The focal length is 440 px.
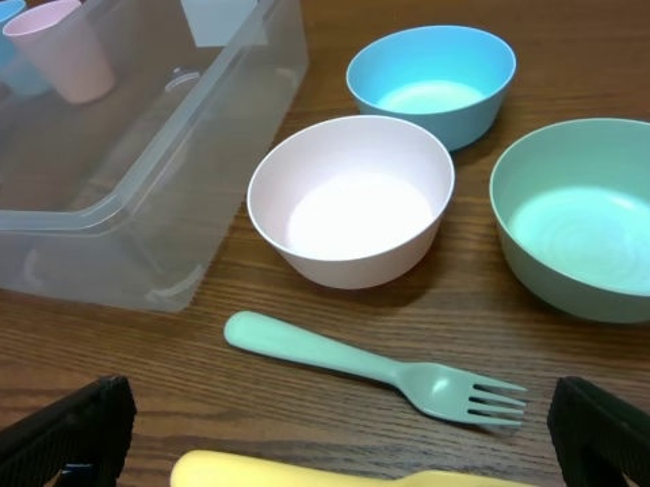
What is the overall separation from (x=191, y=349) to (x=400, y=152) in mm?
179

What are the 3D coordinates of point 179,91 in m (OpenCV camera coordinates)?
(-0.148, -0.156, 0.450)

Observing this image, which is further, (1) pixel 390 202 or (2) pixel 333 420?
(1) pixel 390 202

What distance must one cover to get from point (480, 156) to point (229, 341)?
0.697ft

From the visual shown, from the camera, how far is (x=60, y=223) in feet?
0.641

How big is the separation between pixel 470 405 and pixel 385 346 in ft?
0.168

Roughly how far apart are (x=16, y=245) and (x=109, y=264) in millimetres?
52

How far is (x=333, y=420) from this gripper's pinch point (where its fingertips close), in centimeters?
12.9

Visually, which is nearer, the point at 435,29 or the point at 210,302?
the point at 210,302

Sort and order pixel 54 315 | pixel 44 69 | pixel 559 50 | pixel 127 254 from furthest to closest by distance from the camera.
1. pixel 559 50
2. pixel 44 69
3. pixel 54 315
4. pixel 127 254

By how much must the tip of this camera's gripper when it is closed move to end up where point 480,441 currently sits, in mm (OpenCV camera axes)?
(67, 54, 99)

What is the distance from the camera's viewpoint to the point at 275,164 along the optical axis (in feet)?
0.926

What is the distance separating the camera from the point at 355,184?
30.7cm

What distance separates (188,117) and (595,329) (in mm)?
235

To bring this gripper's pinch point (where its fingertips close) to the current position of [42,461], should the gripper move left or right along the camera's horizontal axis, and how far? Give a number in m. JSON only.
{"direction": "left", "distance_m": 0.046}

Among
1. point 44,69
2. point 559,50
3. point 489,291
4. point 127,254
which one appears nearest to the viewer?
point 127,254

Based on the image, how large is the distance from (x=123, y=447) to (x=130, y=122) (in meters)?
0.388

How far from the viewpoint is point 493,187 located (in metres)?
0.228

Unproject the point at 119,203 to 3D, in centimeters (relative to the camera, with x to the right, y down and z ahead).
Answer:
(-9.0, -1.8, 19.4)

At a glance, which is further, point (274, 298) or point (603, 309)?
point (274, 298)

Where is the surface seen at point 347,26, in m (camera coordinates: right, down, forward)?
(0.025, -0.242, 0.486)

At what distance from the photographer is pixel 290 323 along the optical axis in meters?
0.244

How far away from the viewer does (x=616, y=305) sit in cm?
18.8

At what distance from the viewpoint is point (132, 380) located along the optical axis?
0.818 ft

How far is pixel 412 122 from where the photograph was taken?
0.290 m

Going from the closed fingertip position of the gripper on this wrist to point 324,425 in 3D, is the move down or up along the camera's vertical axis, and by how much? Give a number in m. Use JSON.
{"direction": "down", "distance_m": 0.054}

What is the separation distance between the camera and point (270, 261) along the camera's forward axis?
287 millimetres
